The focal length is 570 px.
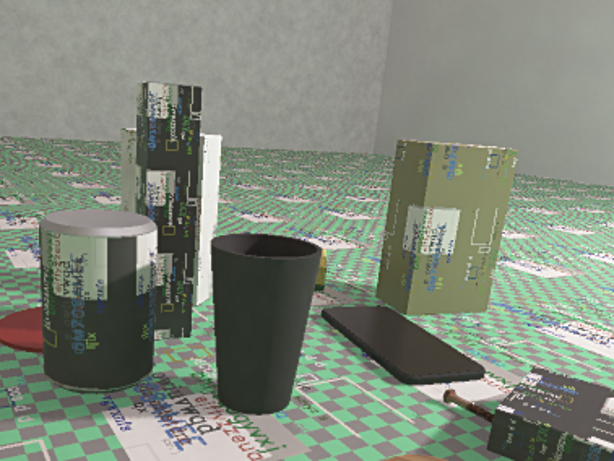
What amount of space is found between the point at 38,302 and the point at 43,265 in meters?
0.19

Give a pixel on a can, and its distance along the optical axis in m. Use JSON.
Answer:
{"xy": [98, 299], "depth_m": 0.338}

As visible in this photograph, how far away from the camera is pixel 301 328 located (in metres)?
0.35

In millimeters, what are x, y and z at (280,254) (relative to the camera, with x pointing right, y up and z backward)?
(-19, -16, -386)

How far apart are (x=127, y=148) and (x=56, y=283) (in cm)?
22.9

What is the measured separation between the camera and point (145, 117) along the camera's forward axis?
424 millimetres

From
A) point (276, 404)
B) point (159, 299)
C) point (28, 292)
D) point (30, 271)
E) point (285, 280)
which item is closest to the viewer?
point (285, 280)

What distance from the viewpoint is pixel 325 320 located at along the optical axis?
53.9cm

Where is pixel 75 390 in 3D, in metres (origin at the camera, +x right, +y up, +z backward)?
(-0.149, -0.102, -0.348)

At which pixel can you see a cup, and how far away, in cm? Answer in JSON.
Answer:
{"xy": [260, 317], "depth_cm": 33.1}

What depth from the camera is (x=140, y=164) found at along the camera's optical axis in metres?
0.44

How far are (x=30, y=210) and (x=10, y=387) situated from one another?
672mm

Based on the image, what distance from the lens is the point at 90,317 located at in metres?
0.34

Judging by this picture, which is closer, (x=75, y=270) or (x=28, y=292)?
(x=75, y=270)

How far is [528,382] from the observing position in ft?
1.24

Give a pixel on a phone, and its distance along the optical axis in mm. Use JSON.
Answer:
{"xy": [402, 346], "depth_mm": 473}

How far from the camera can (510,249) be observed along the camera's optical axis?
99.8 cm

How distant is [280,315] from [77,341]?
129 mm

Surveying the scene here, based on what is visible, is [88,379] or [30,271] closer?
[88,379]

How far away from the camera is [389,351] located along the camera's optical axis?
1.507 feet
